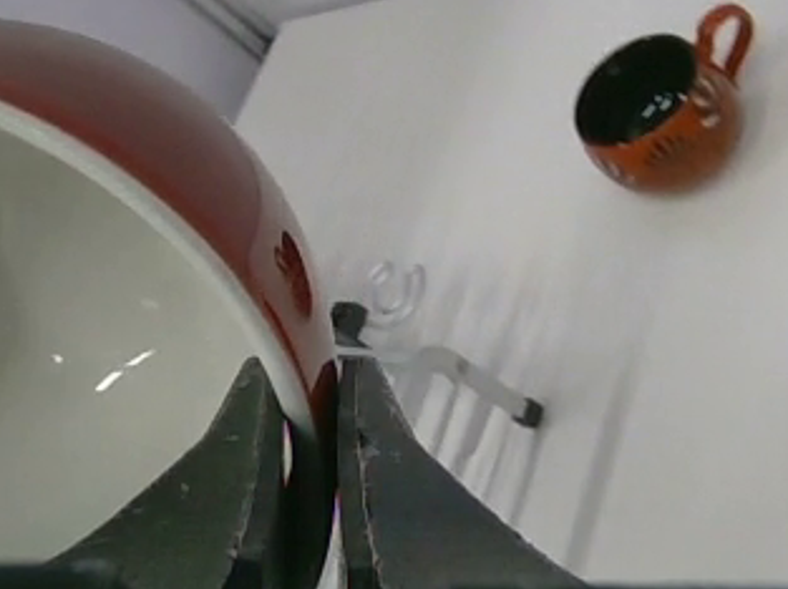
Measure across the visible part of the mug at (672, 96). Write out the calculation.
Physical size ≈ 8.2 cm
Edges: (648, 37), (705, 177)
Apparent size = sqrt((705 - 648)^2 + (177 - 37)^2) = 151 px
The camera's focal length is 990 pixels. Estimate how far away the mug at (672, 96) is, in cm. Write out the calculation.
Distance = focal length * physical size / apparent size = 990 * 8.2 / 151 = 53.8 cm
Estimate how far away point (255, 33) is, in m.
1.005
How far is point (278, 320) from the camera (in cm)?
11.8
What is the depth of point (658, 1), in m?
0.631
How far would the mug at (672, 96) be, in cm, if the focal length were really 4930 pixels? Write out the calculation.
Distance = focal length * physical size / apparent size = 4930 * 8.2 / 151 = 267.7 cm
